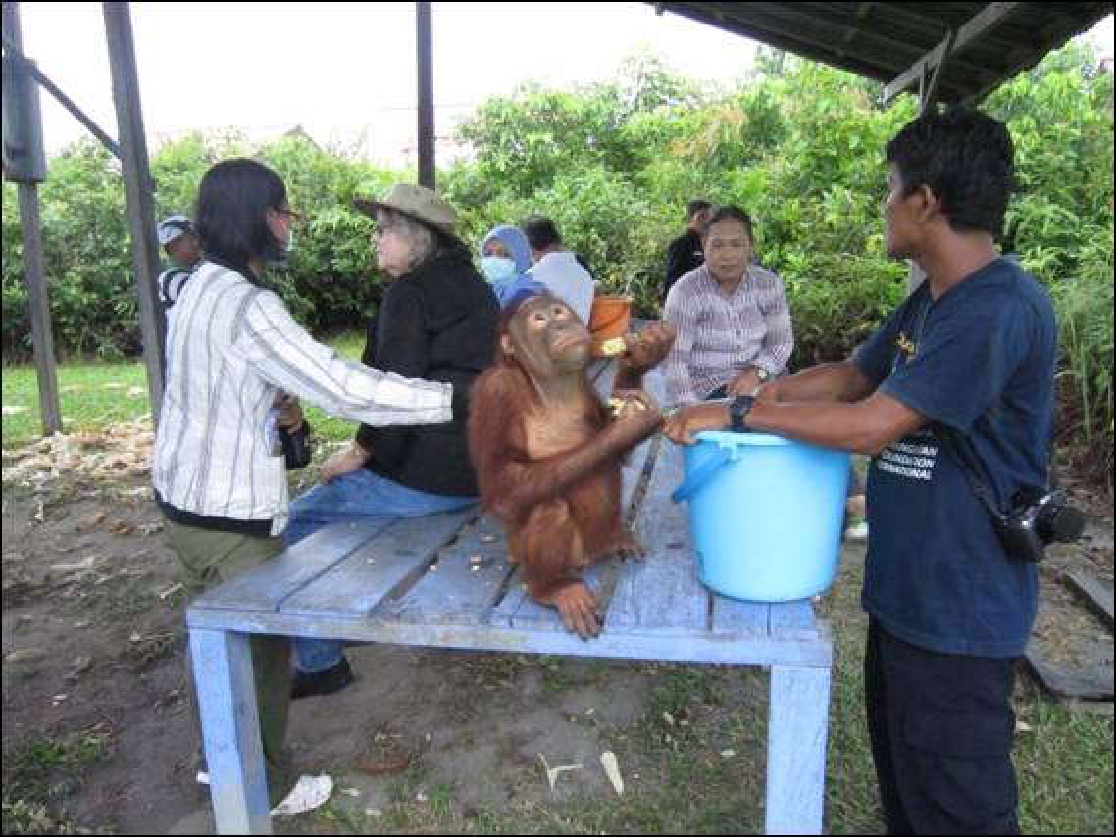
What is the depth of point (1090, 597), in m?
3.96
